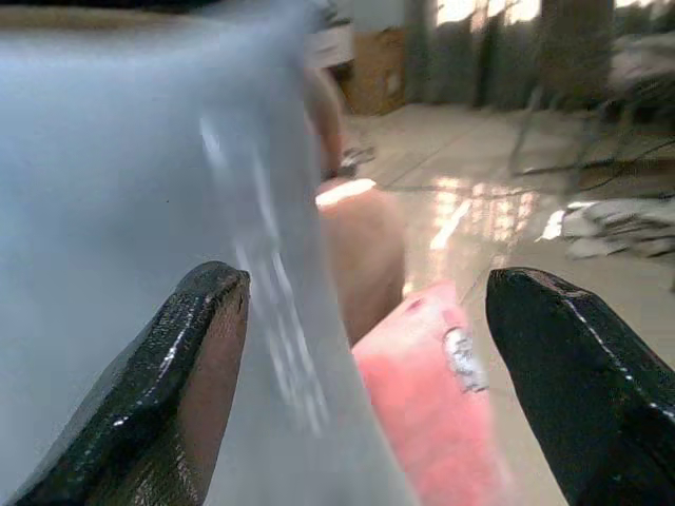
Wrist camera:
Prompt: How long would a straight line from the spot at (452, 413) to the spot at (186, 471) be?
A. 44.6 cm B. 95.6 cm C. 20.8 cm D. 204.8 cm
Response: A

Prompt: Which of the spot at (452, 413) and the spot at (84, 411) is the camera farther from?
A. the spot at (452, 413) B. the spot at (84, 411)
Response: A

Prompt: The spot at (186, 471) is how far from the camera?
A. 4.2 cm B. 2.6 cm C. 6.6 cm D. 1.7 cm
Response: C

Prompt: distance from the spot at (181, 393) to the spot at (84, 411)? I need it in centimetres.
Response: 1.2 cm

Prompt: camera to the spot at (126, 358) distance pls
A. 6.4 cm B. 13.7 cm
Response: A

